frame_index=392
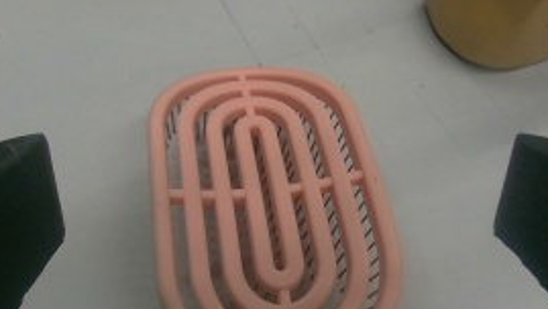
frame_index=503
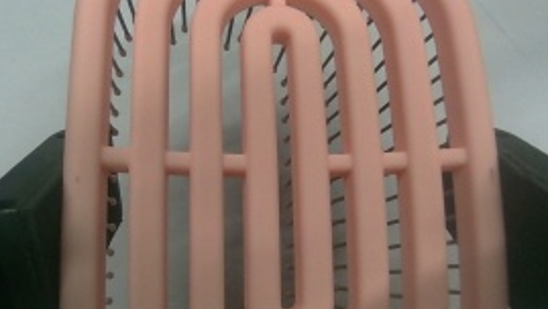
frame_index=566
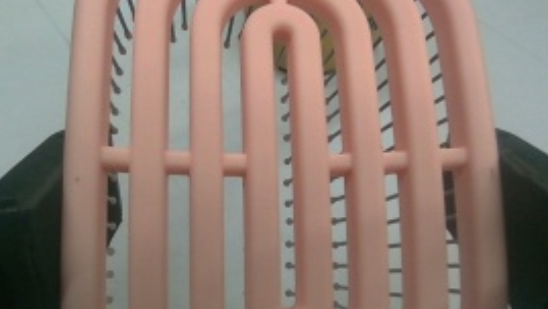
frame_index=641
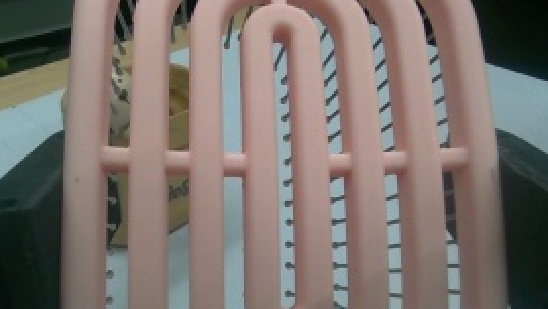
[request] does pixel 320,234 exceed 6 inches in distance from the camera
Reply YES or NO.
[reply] NO.
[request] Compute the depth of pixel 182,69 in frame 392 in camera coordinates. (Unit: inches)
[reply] 8.2 inches.
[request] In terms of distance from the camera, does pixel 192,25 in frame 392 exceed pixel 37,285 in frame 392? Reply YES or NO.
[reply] YES.
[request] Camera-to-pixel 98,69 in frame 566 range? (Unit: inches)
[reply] 3.1 inches.
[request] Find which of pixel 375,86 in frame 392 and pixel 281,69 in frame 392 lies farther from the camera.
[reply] Pixel 375,86 in frame 392.
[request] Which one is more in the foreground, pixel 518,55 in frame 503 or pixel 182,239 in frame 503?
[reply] Pixel 182,239 in frame 503.
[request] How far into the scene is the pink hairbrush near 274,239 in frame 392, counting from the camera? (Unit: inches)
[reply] 5.5 inches.
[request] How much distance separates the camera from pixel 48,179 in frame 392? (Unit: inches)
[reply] 3.2 inches.
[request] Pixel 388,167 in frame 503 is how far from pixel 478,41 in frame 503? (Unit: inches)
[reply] 1.3 inches.
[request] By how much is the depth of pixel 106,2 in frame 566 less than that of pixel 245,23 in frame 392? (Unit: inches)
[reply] 5.7 inches.
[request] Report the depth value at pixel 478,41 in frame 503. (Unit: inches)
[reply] 3.5 inches.
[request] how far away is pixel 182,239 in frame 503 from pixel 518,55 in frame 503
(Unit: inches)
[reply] 4.8 inches.
